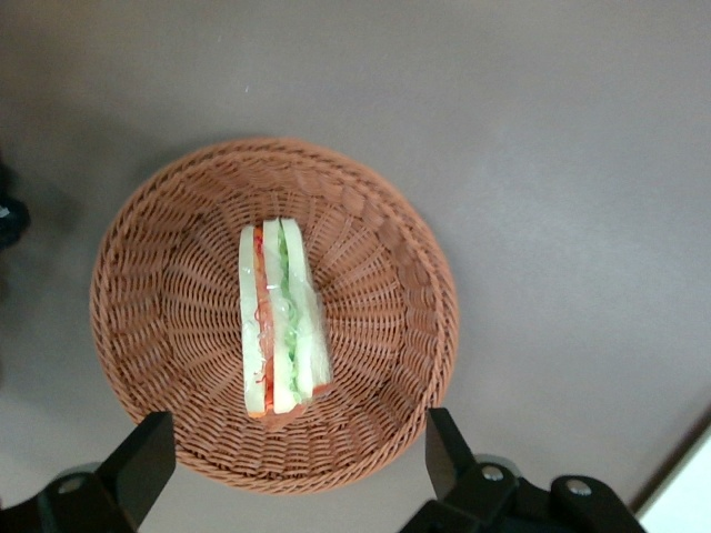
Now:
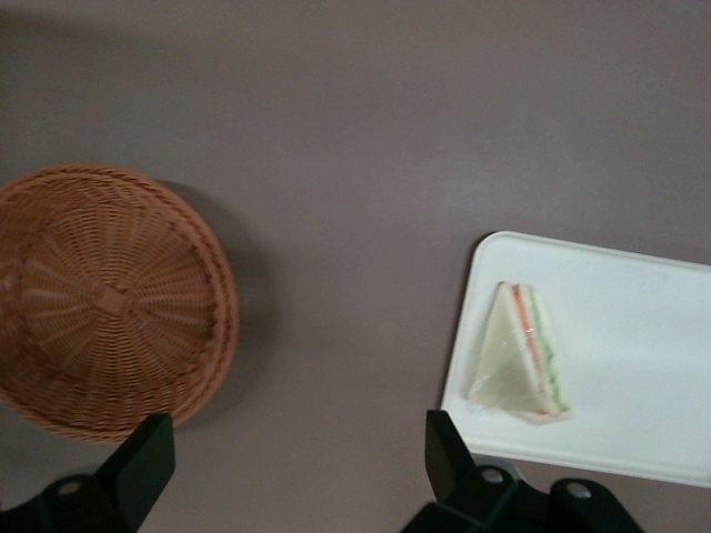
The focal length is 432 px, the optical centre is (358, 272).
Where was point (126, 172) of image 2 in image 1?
[381, 180]
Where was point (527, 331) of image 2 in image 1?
out of view
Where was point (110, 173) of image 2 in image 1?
[360, 175]
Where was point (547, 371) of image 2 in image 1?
out of view
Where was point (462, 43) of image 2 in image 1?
out of view
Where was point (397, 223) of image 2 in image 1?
[649, 339]
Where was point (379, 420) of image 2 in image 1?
out of view
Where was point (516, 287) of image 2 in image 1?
out of view
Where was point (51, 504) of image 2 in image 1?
on the gripper
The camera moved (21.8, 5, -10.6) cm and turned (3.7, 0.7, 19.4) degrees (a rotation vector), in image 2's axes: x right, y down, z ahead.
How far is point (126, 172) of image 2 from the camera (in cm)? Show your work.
Match in image 1: (381, 180)
Lens distortion: small
Without the rotation = (381, 180) rotated by (-3.7, -0.7, -19.4) degrees = (349, 207)
Parallax in x = 349 - 126 = 223 px
Pixels from centre = 349 - 358 = -9 px
Depth = (focal length * move right - pixels from centre * move ahead) / parallax = (432 * 21.8 - (-9) * (-10.6)) / 223 = (9417.6 - 95.4) / 223 = 9322.2 / 223 = 41.8 cm
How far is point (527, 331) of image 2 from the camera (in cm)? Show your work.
Match in image 1: out of view, so can't triangulate
Depth by eye ~ 50.0 cm
